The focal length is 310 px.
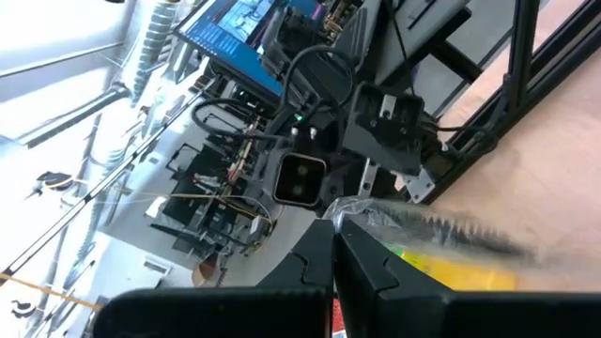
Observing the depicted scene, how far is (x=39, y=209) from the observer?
3.773 metres

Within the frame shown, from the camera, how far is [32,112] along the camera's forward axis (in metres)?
3.188

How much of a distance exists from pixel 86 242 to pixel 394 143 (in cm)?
582.5

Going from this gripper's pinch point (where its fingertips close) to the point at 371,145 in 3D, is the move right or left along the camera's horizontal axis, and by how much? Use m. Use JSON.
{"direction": "right", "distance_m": 0.042}

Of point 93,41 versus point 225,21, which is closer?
point 225,21

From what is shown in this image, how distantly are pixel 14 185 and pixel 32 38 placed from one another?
5.154ft

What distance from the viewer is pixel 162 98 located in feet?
16.650

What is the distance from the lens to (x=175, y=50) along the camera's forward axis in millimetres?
4997

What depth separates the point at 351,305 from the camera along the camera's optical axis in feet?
0.265

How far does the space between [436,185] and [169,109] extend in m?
5.310

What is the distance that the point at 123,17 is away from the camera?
3.936 m

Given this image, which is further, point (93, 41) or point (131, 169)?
point (131, 169)

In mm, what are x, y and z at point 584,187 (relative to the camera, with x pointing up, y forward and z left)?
(-17, 343, -321)

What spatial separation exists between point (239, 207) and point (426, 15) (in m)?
4.471

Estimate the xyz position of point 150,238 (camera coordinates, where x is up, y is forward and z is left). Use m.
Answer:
(-1.082, 4.888, 2.460)

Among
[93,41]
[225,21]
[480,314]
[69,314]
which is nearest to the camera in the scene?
[480,314]

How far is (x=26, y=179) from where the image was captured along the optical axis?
11.155 feet

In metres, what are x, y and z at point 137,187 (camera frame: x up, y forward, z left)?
(-0.248, 4.902, 2.680)

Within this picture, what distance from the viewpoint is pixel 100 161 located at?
4.668 meters

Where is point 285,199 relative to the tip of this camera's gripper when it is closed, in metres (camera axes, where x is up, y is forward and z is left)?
(-0.006, 0.164, 0.025)

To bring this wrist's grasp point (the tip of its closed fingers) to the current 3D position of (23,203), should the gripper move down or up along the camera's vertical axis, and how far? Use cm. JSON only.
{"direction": "down", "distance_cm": 34.2}

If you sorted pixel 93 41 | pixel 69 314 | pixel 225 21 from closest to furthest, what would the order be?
1. pixel 225 21
2. pixel 93 41
3. pixel 69 314

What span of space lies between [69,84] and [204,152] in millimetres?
2040

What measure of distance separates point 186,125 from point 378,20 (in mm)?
4726

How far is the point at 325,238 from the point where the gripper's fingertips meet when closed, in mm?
26

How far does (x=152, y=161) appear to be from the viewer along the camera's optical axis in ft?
16.506

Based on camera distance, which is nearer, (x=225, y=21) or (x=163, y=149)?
(x=225, y=21)
